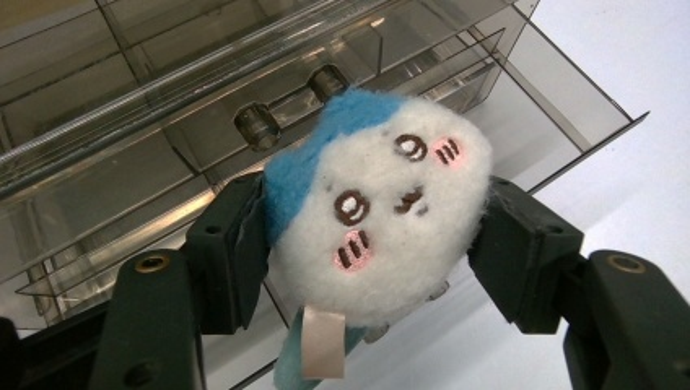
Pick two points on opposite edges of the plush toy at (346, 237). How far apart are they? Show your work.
Real size ~ 4.5 cm
Edge pixels: (269, 240), (474, 234)
Size in pixels = sqrt((474 - 269)**2 + (240 - 234)**2) = 205 px
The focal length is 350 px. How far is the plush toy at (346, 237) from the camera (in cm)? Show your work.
Distance from the camera = focal length * real size / size in pixels = 350 * 4.5 / 205 = 7.7 cm
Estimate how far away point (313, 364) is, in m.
0.07
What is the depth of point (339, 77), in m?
0.11
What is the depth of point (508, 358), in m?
0.15
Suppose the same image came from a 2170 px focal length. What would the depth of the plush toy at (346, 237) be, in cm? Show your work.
Distance from the camera = focal length * real size / size in pixels = 2170 * 4.5 / 205 = 47.6 cm
